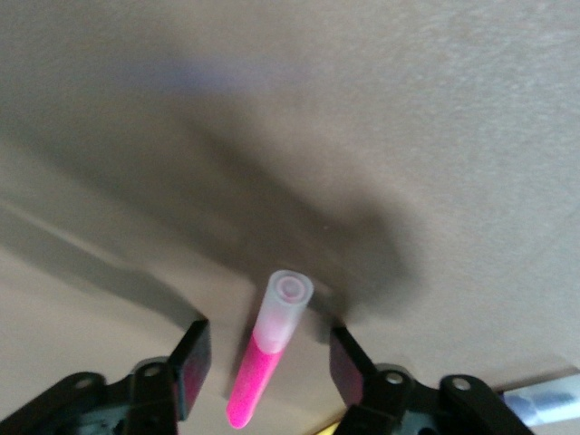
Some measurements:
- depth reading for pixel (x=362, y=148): 86 millimetres
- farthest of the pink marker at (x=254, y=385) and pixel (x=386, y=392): the pink marker at (x=254, y=385)
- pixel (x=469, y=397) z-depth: 94 millimetres
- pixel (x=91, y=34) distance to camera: 75 millimetres
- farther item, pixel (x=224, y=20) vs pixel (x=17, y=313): pixel (x=17, y=313)
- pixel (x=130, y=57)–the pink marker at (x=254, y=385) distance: 137 millimetres
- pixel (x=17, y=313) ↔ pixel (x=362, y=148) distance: 172 millimetres
